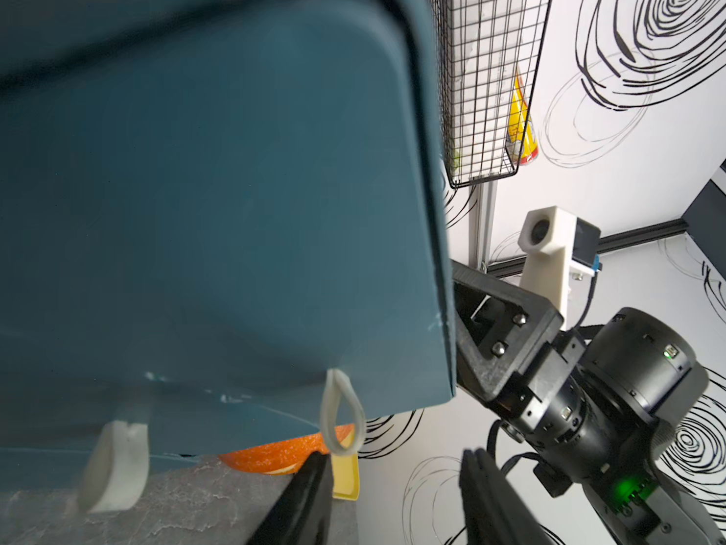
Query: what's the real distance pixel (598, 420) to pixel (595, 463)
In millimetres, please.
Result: roughly 29 mm
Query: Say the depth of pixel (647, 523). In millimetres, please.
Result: roughly 195 mm
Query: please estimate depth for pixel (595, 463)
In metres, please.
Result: roughly 0.217 m
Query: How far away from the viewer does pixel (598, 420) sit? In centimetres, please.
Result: roughly 21.9 cm
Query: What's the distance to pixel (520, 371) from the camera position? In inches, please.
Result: roughly 7.1 in
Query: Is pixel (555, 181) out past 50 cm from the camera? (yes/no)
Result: yes
